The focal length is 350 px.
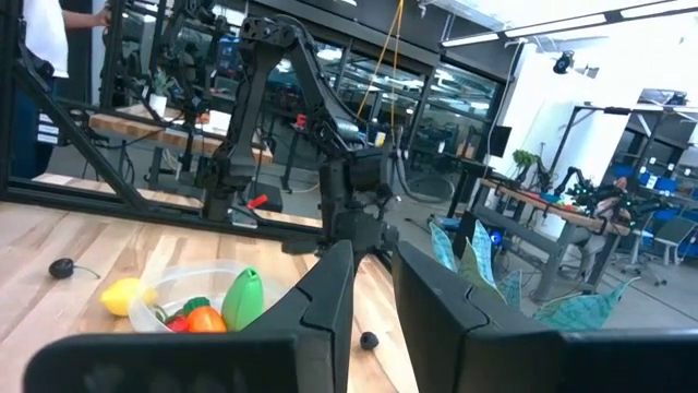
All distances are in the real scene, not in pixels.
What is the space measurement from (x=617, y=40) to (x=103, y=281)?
16.747 feet

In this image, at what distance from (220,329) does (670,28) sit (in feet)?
15.969

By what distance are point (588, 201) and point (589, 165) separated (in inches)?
39.81

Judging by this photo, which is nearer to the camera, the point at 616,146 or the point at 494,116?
the point at 616,146

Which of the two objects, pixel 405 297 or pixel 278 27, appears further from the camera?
pixel 278 27

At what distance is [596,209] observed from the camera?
9.449ft

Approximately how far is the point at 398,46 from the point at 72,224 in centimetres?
450.6

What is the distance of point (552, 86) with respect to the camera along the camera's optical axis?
4345mm

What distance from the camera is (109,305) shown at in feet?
1.298

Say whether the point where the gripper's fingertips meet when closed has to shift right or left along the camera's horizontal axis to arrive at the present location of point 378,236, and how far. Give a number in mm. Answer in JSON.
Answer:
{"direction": "right", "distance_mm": 38}

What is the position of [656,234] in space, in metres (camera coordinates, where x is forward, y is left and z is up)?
(4.179, -3.665, -0.473)

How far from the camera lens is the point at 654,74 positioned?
11.875ft

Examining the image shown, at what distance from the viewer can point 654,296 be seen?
3.608 m

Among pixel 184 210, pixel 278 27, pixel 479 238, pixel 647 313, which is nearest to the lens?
pixel 479 238

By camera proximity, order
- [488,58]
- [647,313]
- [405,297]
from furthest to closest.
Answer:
[488,58]
[647,313]
[405,297]

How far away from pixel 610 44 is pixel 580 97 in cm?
64.0

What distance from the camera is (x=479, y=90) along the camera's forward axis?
4.873 meters

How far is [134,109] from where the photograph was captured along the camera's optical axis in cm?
175.9

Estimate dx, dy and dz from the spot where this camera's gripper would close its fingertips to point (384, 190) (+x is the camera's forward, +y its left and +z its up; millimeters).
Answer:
(391, -41, 24)

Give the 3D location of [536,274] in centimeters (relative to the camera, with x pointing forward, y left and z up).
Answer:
(334.0, -178.1, -75.7)

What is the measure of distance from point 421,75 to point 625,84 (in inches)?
87.74

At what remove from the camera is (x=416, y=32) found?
460.1 cm

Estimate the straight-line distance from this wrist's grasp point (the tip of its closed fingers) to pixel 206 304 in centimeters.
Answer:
37.0

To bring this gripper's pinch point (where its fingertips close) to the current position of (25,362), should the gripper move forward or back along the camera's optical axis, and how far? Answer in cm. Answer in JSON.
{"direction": "forward", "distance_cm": 21.6}

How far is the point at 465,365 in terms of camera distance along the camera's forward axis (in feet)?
0.193

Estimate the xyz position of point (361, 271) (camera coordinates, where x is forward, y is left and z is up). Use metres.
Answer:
(0.725, -0.028, -0.156)

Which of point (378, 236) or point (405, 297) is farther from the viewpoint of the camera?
point (378, 236)
